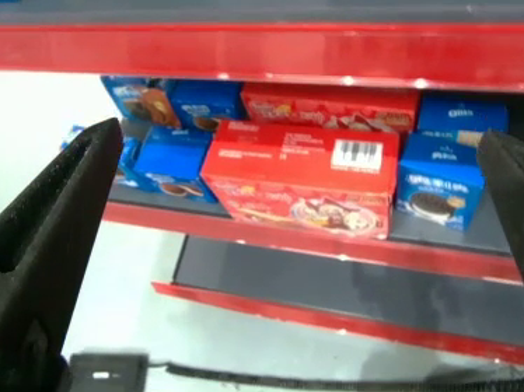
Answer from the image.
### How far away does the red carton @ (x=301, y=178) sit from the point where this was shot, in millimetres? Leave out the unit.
554

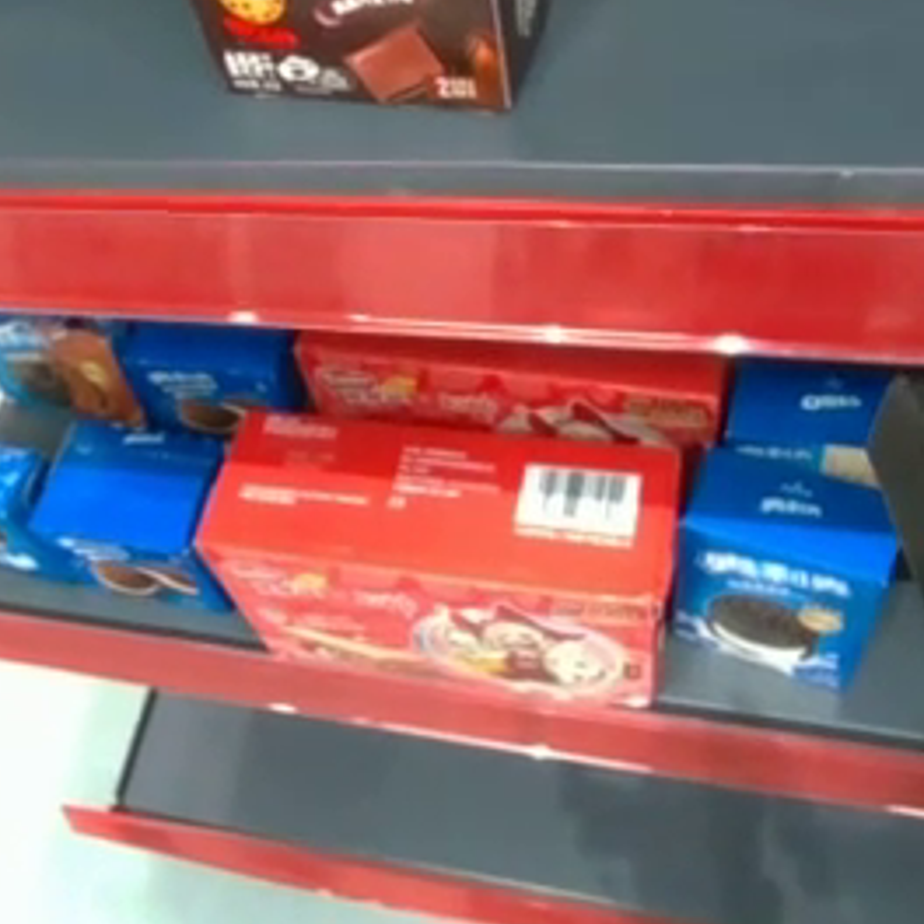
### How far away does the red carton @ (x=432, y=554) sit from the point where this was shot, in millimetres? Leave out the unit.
568

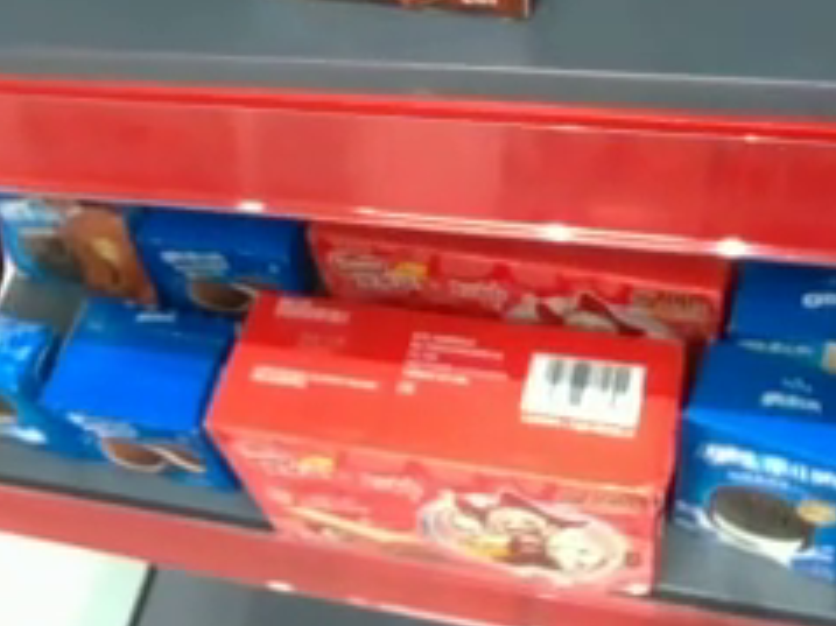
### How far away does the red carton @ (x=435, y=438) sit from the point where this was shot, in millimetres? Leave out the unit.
578

